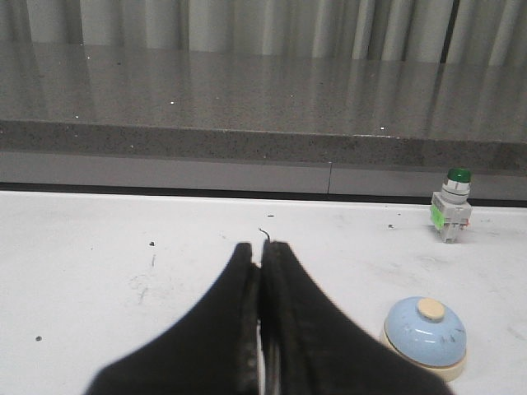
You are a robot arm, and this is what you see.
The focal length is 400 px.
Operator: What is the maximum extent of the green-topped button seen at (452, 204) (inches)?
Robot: around 3.3 inches
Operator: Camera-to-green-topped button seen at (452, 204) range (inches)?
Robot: around 17.6 inches
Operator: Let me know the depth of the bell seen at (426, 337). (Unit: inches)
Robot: around 11.6 inches
